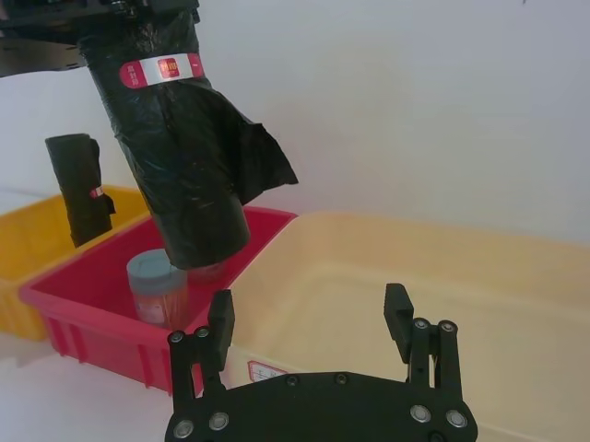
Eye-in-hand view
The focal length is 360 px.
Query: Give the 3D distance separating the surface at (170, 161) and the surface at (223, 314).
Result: 2.8 inches.
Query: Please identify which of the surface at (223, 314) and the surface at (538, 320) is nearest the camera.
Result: The surface at (223, 314).
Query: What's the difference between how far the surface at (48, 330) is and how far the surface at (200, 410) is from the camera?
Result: 8.1 inches.
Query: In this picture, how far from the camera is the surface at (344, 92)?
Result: 17.8 inches.
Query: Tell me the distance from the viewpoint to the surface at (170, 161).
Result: 6.1 inches.
